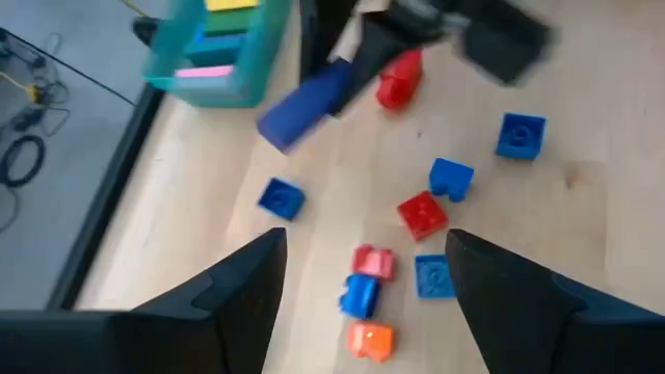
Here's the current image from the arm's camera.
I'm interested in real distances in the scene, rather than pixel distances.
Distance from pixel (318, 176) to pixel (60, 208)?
187.5 cm
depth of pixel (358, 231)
31.0 cm
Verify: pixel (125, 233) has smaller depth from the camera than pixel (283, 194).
no
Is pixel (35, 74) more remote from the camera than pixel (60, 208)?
yes
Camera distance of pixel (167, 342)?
4.5 cm
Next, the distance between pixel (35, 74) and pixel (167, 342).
284.5 cm
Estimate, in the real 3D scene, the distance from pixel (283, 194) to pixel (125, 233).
20.7 cm
